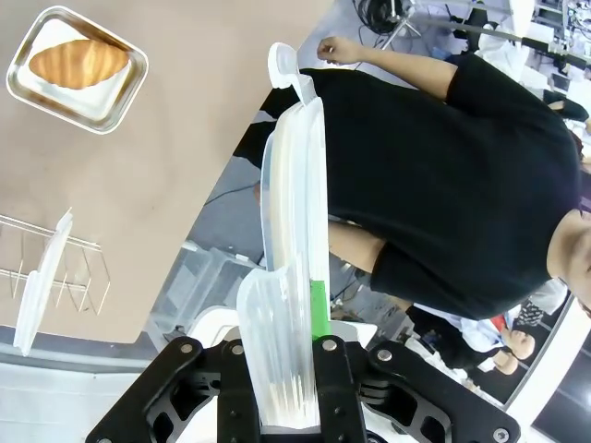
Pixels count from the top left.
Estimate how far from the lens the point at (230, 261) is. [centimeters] approx. 199.4 cm
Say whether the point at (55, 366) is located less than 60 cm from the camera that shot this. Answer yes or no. no
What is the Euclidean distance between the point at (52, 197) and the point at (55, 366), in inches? approx. 63.6 in
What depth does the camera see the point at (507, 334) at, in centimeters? approx. 172.3 cm
